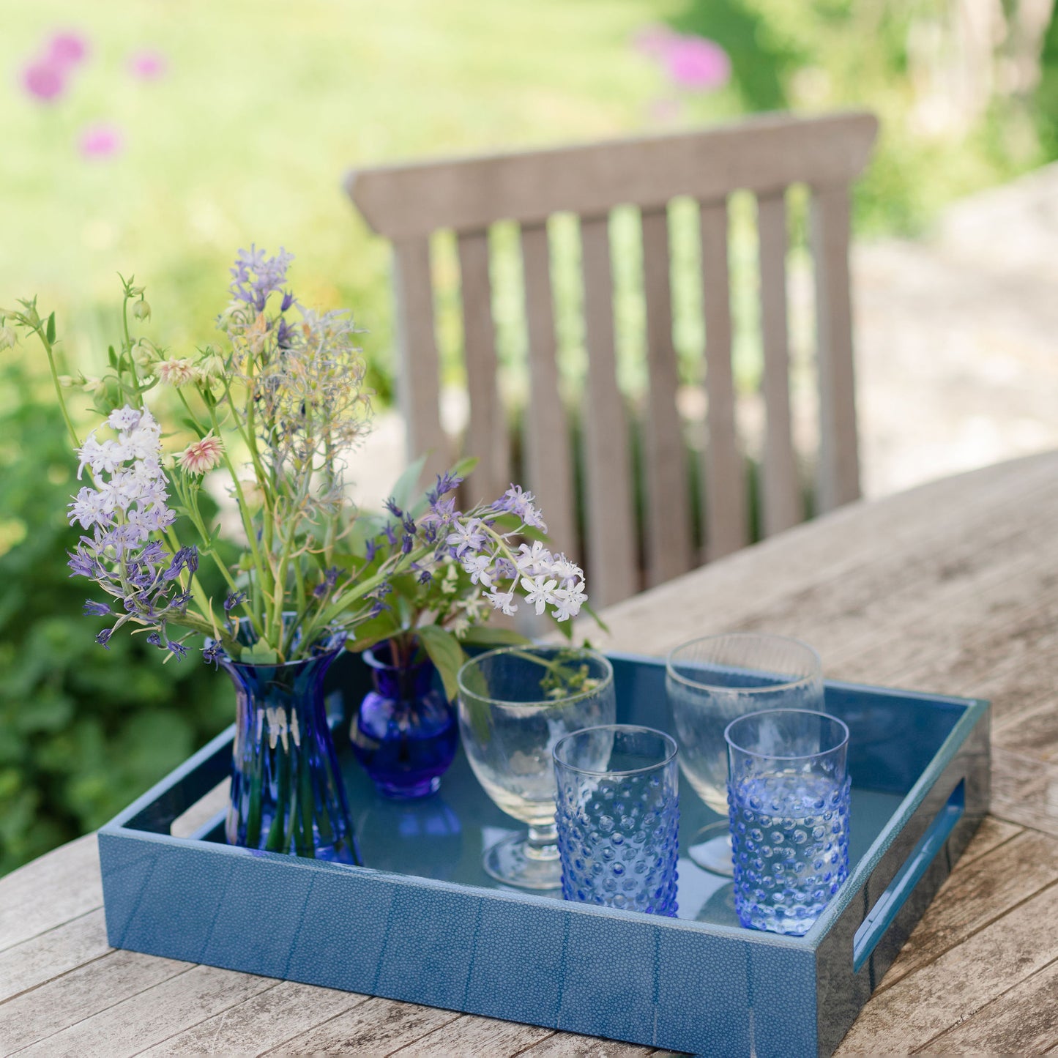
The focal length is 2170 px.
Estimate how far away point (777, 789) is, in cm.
128.6
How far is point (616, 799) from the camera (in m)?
1.251
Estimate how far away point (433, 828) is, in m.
1.440
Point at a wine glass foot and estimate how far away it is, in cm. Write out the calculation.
Location: (522, 865)
Edge pixels: (485, 853), (561, 877)
Span in the image = √((561 − 485)² + (877 − 853)²) = 80 px
Physical span ≈ 5.1 cm
Distance = focal length × physical span ÷ span in the image = 2170 × 5.1 ÷ 80 = 138.3 cm
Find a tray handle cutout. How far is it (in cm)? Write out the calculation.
Location: (908, 877)
Edge pixels: (853, 970), (965, 782)
Span in the image = √((965 − 853)² + (970 − 782)²) = 219 px
Physical span ≈ 13.3 cm
Distance = focal length × physical span ÷ span in the image = 2170 × 13.3 ÷ 219 = 131.8 cm
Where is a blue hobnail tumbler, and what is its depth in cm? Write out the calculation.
Location: (788, 817)
Edge pixels: (786, 933), (791, 709)
Span in the image = √((791 − 786)² + (933 − 709)²) = 224 px
Physical span ≈ 13.1 cm
Distance = focal length × physical span ÷ span in the image = 2170 × 13.1 ÷ 224 = 126.9 cm
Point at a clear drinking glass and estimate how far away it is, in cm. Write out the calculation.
Location: (528, 739)
Edge pixels: (513, 884), (539, 646)
Span in the image = √((539 − 513)² + (884 − 646)²) = 239 px
Physical span ≈ 14.9 cm
Distance = focal length × physical span ÷ span in the image = 2170 × 14.9 ÷ 239 = 135.3 cm
